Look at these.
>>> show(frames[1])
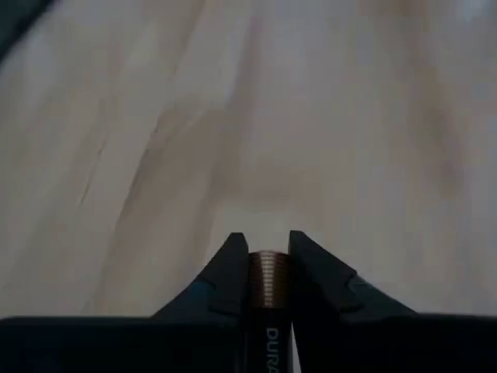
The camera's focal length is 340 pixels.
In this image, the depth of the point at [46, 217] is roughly 17.9 cm.
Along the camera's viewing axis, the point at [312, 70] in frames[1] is 25.0 cm out.
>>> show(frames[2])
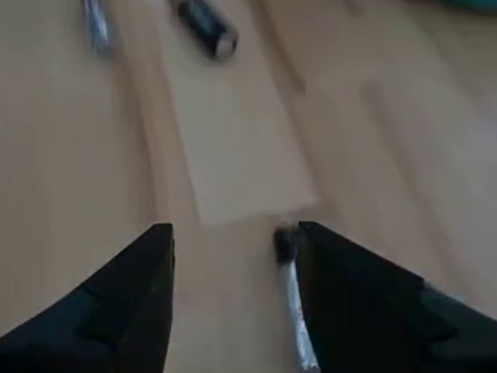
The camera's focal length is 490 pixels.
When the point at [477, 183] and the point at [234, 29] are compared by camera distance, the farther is the point at [234, 29].
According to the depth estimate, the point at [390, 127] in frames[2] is 19.1 cm from the camera.
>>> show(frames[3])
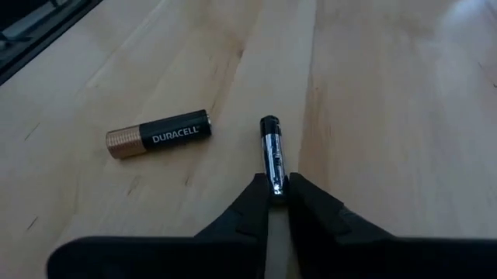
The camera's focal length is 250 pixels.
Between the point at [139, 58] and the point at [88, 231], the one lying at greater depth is the point at [139, 58].
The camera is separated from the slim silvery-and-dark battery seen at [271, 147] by 10.2 cm.
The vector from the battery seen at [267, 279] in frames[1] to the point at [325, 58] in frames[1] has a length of 21.5 cm.
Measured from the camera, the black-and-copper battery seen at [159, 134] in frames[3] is 10.9 cm away.
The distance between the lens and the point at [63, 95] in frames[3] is 13.5 cm.
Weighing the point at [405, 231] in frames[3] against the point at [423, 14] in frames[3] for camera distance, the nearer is the point at [405, 231] in frames[3].
